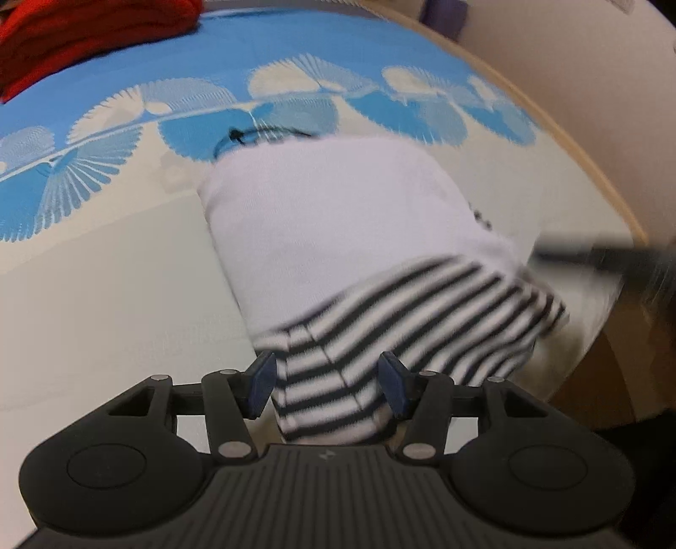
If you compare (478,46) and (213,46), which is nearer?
(213,46)

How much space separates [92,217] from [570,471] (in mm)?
384

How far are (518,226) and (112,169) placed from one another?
21.17 inches

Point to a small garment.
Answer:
[338,237]

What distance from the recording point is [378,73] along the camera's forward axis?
1.808 feet

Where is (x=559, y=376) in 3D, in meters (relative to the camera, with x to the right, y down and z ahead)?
(0.257, 0.104, 0.275)

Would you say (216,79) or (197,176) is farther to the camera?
(216,79)

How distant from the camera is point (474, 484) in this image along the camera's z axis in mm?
47

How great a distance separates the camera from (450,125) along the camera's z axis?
19.31 inches

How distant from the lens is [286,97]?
0.43 m

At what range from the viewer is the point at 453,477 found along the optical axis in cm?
5.0

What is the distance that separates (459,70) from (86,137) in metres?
0.95

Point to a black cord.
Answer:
(237, 134)

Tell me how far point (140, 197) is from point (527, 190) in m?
0.56

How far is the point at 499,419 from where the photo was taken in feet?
0.22

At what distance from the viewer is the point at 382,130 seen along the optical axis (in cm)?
42.3

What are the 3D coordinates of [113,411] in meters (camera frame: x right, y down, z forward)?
(-0.062, 0.036, 0.068)

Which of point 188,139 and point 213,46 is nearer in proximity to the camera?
point 188,139

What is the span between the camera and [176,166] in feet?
1.02
